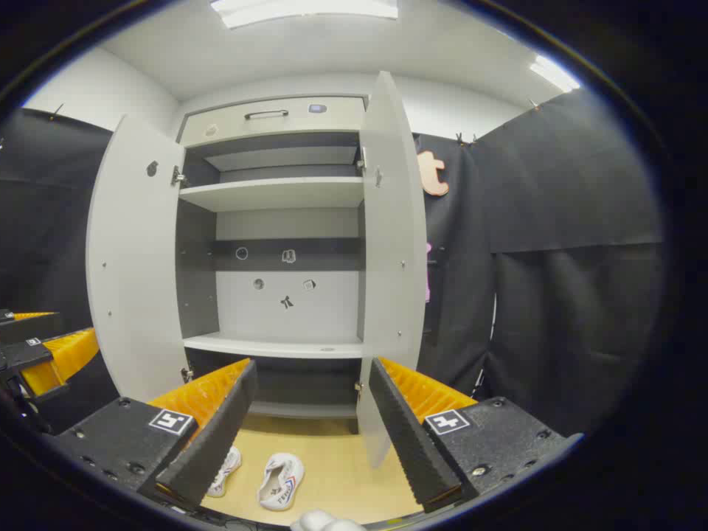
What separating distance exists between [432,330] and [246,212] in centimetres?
102.9

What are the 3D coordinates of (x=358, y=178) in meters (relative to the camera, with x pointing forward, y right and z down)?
(0.527, 0.017, -0.235)

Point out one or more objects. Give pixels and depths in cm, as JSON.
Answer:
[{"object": "shoe cabinet", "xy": [277, 221], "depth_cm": 78.2}]

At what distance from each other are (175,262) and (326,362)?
0.643 meters

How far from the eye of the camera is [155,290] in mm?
385

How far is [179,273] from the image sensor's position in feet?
1.624

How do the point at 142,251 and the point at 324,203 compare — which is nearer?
the point at 142,251

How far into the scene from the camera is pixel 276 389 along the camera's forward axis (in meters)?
0.598

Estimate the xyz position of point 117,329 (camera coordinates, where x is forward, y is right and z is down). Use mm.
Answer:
(246, -418, 133)

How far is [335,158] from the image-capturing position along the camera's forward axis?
0.707m

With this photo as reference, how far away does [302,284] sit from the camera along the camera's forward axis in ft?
2.591

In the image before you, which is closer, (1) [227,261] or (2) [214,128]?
(2) [214,128]

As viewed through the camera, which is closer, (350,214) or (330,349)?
(330,349)

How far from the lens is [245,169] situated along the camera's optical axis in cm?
73.4

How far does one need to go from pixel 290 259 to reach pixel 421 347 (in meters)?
0.810

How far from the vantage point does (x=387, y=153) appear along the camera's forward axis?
1.079ft

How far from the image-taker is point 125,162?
255mm

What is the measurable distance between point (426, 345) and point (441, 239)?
593mm
